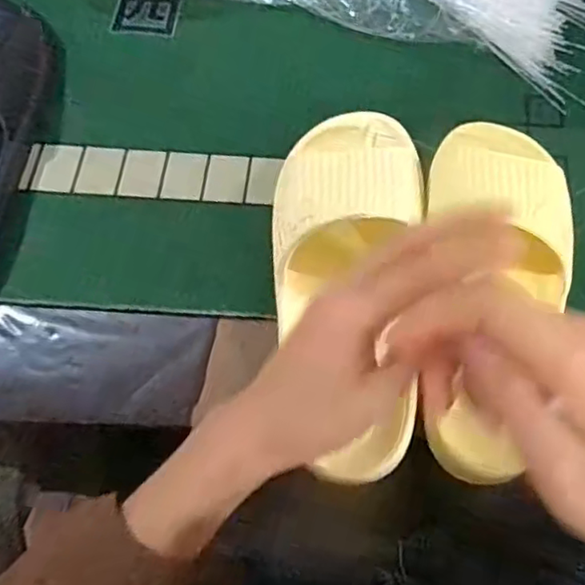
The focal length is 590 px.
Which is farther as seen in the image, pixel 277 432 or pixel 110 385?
pixel 110 385

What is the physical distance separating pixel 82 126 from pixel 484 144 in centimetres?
30.7

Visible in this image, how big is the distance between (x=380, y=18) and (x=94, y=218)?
278mm

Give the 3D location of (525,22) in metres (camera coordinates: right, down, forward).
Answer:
(0.191, -0.224, 0.443)

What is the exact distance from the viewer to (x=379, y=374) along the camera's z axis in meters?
0.27

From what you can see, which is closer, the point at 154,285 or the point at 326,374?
the point at 326,374

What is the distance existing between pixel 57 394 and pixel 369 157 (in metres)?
0.26

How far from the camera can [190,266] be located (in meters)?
0.43

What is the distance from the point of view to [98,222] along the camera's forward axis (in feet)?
1.49

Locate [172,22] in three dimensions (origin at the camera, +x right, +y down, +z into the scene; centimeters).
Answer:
(-9.8, -23.0, 50.6)

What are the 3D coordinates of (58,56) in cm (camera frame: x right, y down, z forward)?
(-18.2, -19.2, 50.0)

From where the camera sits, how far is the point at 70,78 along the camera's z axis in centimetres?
49.3

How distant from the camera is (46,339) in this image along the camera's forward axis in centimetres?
43.2

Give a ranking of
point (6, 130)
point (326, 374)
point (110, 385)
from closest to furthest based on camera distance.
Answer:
point (326, 374) < point (110, 385) < point (6, 130)

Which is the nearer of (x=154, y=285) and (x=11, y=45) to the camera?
(x=154, y=285)

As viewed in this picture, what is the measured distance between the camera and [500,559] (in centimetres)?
49.0

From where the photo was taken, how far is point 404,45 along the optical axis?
1.551 ft

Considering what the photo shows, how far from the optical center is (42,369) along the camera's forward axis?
16.74 inches

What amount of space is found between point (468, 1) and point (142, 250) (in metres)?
0.33

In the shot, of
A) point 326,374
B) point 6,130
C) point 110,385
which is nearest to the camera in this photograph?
point 326,374

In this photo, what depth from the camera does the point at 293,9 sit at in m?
0.49

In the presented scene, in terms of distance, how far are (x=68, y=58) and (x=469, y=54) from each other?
1.067 feet

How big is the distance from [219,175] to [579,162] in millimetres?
281
